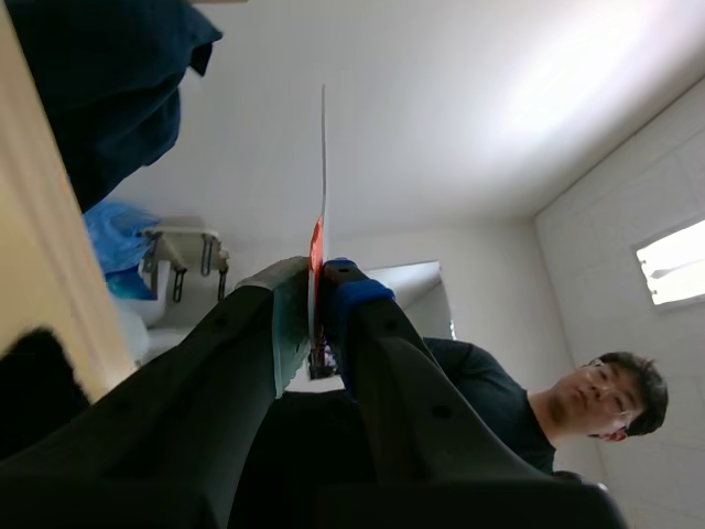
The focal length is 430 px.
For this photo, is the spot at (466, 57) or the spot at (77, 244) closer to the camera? Closer: the spot at (77, 244)
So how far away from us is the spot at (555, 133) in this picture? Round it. I'd say 1.7 meters.
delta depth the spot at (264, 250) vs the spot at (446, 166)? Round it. It's 0.7 meters deeper.
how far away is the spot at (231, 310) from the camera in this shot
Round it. I'd estimate 0.1 meters.
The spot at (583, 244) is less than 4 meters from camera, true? Yep.
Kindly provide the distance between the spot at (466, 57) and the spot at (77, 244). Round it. Around 1.2 meters.
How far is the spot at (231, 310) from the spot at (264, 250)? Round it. roughly 2.5 meters
